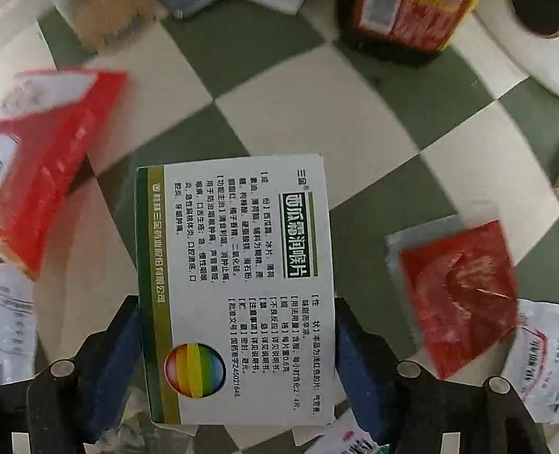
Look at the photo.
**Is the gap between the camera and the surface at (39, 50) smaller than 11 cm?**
no

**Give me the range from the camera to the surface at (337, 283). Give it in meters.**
The camera is 0.140 m from the surface at (337, 283).

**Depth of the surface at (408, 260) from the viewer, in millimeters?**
It's roughly 140 mm from the lens.

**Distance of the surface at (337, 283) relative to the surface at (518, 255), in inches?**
It comes to 3.9 in.

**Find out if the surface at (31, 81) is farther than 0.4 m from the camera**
no

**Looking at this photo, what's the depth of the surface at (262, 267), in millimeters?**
The surface at (262, 267) sits about 107 mm away.

